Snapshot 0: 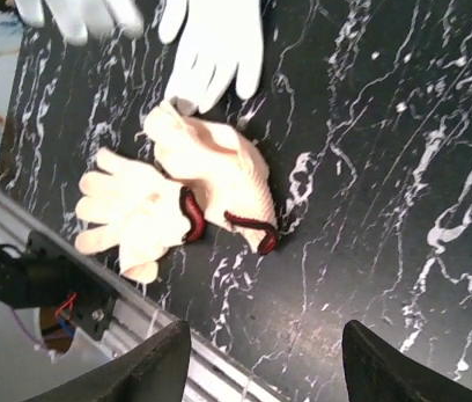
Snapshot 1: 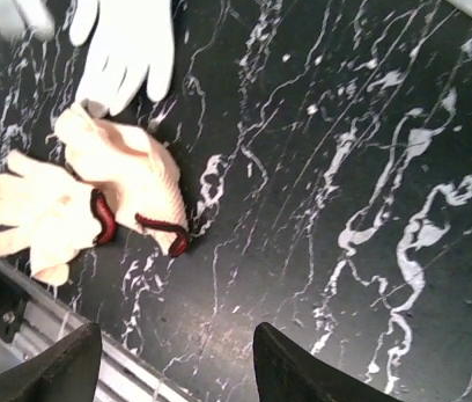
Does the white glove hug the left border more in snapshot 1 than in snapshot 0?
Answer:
yes
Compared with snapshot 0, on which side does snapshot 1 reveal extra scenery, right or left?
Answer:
right
